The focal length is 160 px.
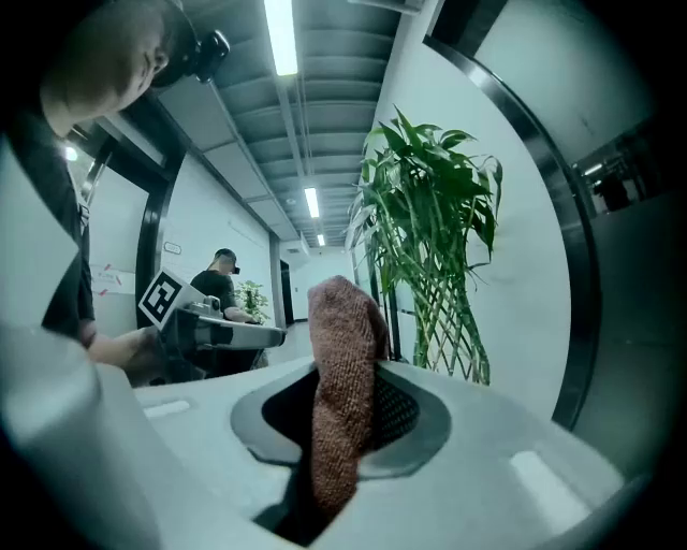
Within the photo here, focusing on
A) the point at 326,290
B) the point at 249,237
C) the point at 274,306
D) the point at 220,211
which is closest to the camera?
the point at 326,290

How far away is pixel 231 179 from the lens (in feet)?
6.59

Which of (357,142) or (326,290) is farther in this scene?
(357,142)

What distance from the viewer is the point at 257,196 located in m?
2.58

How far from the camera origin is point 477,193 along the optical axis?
14.39 inches

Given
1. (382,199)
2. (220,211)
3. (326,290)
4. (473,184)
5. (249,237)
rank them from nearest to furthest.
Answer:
(326,290), (473,184), (382,199), (220,211), (249,237)

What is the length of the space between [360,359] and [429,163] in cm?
60.5

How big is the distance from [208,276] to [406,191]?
4.483 ft

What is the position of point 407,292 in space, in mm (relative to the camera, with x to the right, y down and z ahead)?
(707, 203, 1790)

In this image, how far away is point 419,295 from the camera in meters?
0.54

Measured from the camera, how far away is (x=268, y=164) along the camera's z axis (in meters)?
2.27

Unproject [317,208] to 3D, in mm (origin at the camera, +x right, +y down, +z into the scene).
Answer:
(-639, -1480, 3447)

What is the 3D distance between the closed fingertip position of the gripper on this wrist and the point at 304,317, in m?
4.88

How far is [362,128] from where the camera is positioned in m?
1.88

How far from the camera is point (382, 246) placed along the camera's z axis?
703 mm

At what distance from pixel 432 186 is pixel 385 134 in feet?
0.86

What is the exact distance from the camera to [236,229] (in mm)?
2788

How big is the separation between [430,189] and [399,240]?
214 millimetres

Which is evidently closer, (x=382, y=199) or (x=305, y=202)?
(x=382, y=199)

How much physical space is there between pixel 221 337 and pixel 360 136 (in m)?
2.91

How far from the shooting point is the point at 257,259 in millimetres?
3624

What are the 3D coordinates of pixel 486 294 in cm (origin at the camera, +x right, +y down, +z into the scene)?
(70.0, 9.8, 65.4)

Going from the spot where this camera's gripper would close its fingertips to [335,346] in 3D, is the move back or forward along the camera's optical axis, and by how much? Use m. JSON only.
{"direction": "back", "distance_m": 0.032}

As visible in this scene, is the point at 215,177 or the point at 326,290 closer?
the point at 326,290

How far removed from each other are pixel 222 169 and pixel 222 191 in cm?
70.2

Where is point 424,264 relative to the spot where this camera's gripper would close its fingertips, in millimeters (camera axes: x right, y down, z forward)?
(284, -89, 431)

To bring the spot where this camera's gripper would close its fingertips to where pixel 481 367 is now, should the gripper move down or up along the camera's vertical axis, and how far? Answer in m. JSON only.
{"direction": "down", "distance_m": 0.266}
